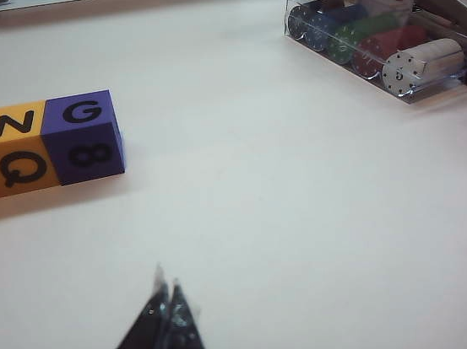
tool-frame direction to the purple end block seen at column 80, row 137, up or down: Down.
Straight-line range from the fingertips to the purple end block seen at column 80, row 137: 21 centimetres.
